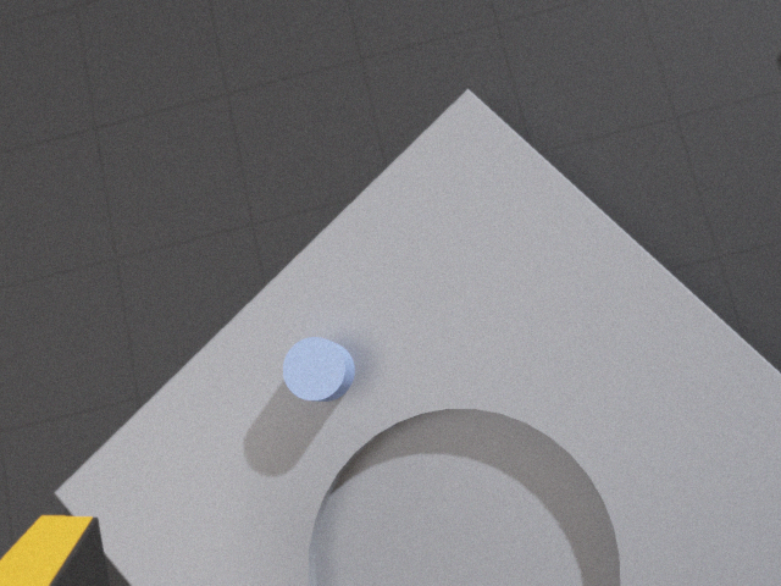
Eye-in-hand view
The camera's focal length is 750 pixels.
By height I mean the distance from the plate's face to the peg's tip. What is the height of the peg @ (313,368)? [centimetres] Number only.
0.8
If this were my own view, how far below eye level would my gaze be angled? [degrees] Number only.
77
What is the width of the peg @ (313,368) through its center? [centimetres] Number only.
1.1
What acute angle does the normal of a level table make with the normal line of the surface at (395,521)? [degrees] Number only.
0
